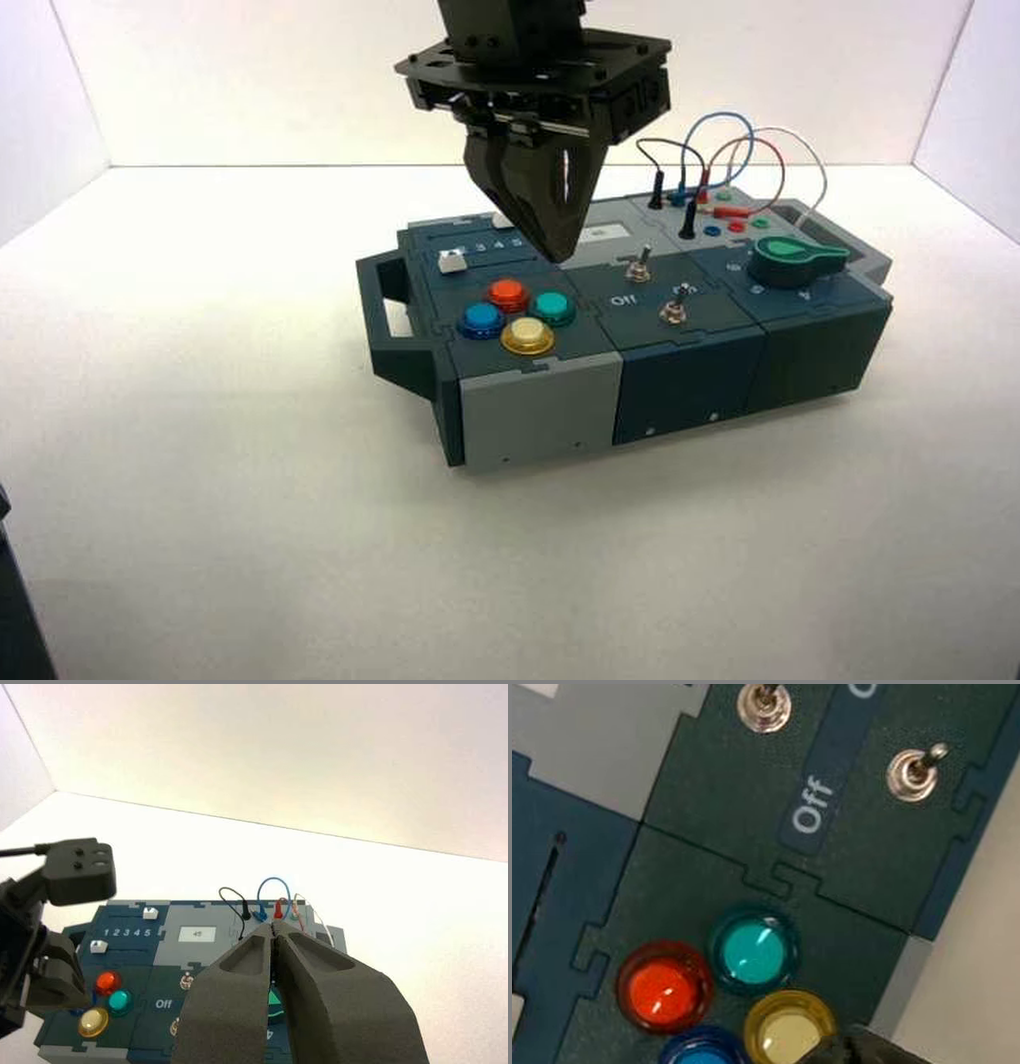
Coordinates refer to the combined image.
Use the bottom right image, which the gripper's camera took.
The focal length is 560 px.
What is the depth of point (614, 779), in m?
0.18
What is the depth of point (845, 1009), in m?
0.20
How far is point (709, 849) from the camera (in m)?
0.18
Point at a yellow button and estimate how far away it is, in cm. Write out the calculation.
Pixel: (787, 1032)
Endpoints: (748, 1054), (823, 999)
Apparent span = √((823 − 748)² + (1054 − 999)²) = 93 px
Actual span ≈ 3.3 cm
Depth = focal length × actual span ÷ apparent span = 560 × 3.3 ÷ 93 = 19.9 cm
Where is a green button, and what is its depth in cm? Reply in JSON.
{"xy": [753, 952], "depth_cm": 18.4}
